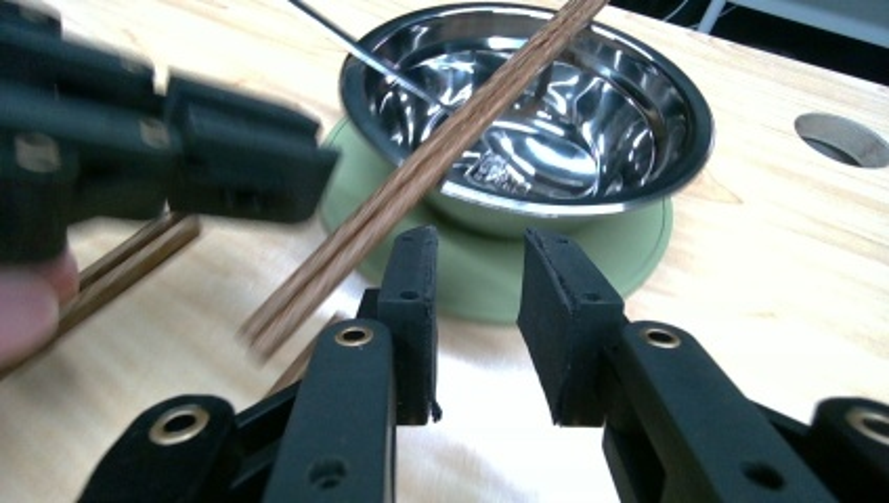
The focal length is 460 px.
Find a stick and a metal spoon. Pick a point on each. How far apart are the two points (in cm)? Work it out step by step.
Stick: at (298, 298), depth ~ 9.9 cm
Metal spoon: at (550, 168), depth ~ 20.1 cm
Offset in the image plane ~ 9.2 cm
Depth offset = 20.1 - 9.9 = 10.2 cm
Total distance = sqrt(offset in the image plane**2 + depth offset**2) = sqrt(9.2**2 + 10.2**2) = 13.7 cm
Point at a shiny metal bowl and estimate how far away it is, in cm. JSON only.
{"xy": [627, 99], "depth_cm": 19.7}
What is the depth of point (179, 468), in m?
0.050
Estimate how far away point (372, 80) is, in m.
0.174
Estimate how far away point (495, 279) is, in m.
0.171
